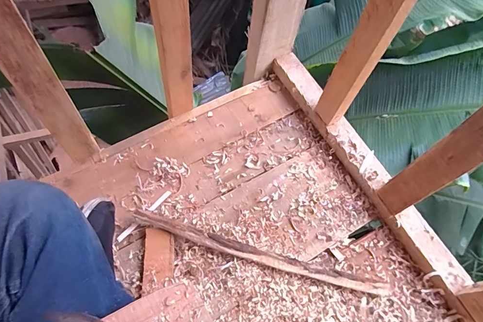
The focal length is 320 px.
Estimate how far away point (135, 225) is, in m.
0.572
